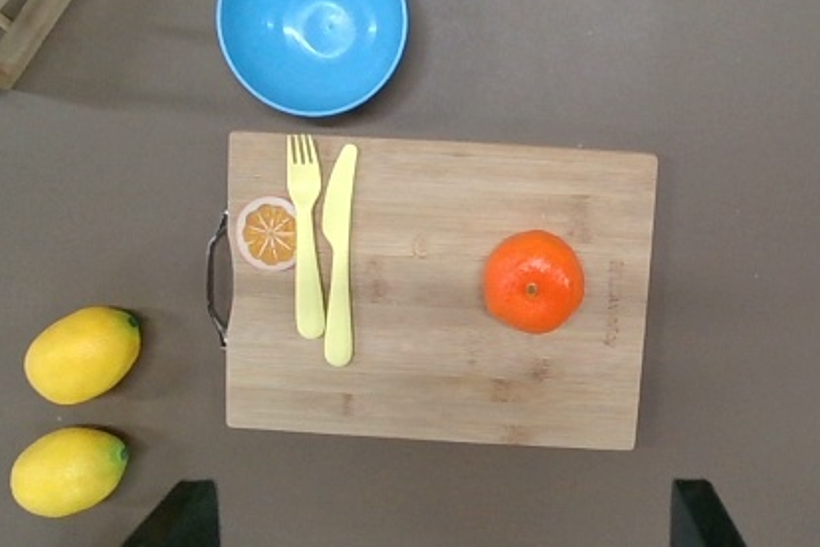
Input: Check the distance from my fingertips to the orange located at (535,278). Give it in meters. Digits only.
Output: 0.380
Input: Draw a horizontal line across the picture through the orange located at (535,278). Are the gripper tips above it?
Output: no
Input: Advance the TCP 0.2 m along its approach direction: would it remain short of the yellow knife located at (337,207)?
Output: yes
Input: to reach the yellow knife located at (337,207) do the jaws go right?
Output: no
